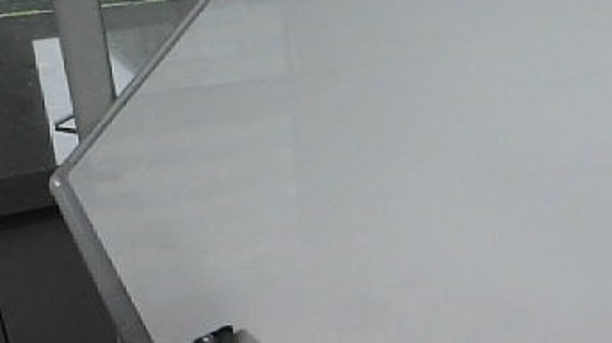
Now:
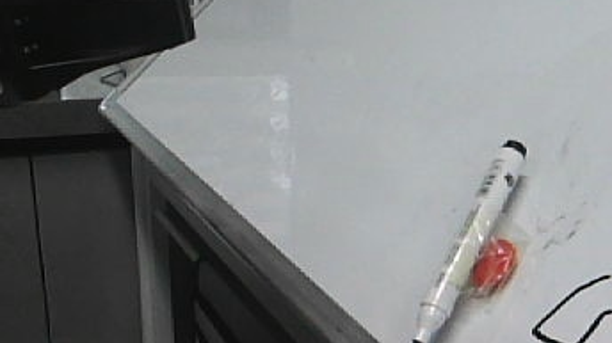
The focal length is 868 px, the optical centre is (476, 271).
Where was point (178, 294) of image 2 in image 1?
out of view
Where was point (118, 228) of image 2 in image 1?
[90, 297]
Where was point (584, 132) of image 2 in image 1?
out of view
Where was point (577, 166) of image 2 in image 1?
out of view
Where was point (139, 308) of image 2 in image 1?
out of view
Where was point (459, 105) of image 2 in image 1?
out of view
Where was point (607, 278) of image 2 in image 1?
out of view
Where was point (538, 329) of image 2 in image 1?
out of view
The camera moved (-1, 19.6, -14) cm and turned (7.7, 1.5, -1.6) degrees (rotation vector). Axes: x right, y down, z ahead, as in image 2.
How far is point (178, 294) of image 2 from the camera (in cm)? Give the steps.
Match in image 1: out of view, so can't triangulate
Depth ~ 105.1 cm
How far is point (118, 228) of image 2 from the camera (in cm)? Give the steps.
Match in image 1: (90, 297)
Lens distortion: small
Corrected for the turn = (90, 297) rotated by (-7.7, -1.5, 1.6) degrees = (55, 405)
Parallax in y = 405 - 228 = 177 px
Pixels from centre = 405 - 271 = 134 px
Depth = (focal length * move down - pixels from centre * move ahead) / parallax = (868 * 19.6 - 134 * (-14)) / 177 = (17012.8 - (-1876)) / 177 = 18888.8 / 177 = 106.7 cm
